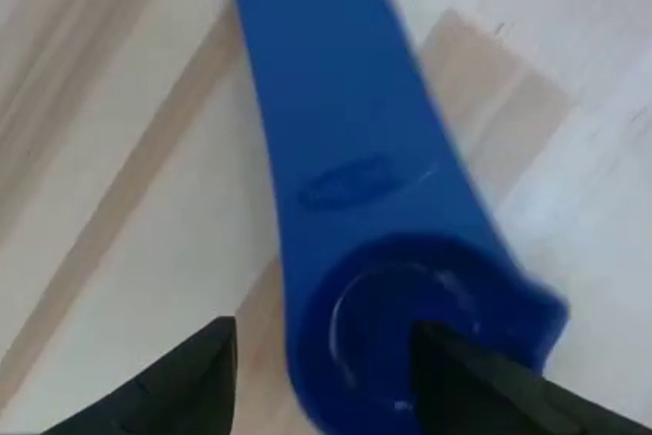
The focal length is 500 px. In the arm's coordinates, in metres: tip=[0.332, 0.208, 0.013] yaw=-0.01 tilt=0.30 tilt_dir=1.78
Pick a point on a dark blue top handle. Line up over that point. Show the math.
Dark blue top handle: at (396, 258)
Going straight down, the gripper lands at: (322, 328)
Gap right in the image ≈ 0.017 m
Gap up in the image ≈ 0.017 m
Image right, in the arm's axes = (cos(yaw), sin(yaw)) = (cos(-0.01), sin(-0.01)) = (1.000, -0.010)
Image up, in the arm's axes = (-sin(yaw), cos(yaw)) = (0.010, 1.000)
Move = gap right × image right + gap up × image up = 0.017 × (1.000, -0.010) + 0.017 × (0.010, 1.000) = (0.017, 0.017) m
Target = tip + move = (0.332, 0.208) + (0.017, 0.017) = (0.349, 0.225) m
Length of the move = √(0.017² + 0.017²) = 0.024 m
Lined up before the move (within 0.02 m)? 0.024 ≥ 0.02, so no
